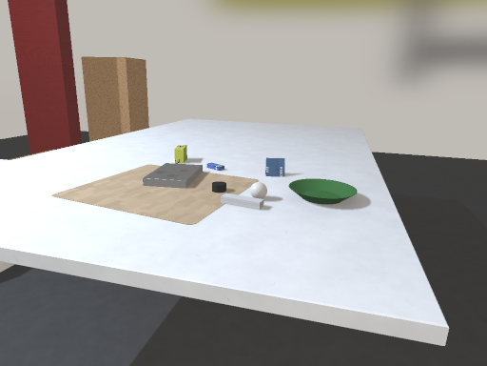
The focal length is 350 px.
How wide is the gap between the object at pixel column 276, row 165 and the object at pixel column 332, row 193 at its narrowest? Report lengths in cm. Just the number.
11.6
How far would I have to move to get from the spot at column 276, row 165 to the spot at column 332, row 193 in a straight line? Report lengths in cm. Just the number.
22.0
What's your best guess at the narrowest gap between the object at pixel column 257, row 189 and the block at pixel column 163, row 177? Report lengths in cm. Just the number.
17.0
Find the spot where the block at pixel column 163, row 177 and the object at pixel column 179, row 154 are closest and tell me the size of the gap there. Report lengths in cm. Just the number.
8.8
